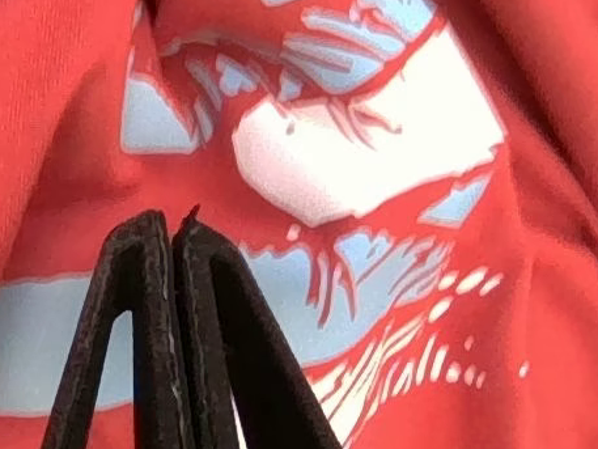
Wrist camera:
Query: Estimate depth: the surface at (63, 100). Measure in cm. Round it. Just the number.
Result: 13
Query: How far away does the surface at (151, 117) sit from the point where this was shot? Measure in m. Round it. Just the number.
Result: 0.15
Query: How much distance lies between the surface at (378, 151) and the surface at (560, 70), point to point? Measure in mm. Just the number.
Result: 53
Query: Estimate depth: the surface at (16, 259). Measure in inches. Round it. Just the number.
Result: 5
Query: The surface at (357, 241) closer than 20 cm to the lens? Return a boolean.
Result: true
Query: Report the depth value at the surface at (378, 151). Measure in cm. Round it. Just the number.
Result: 16
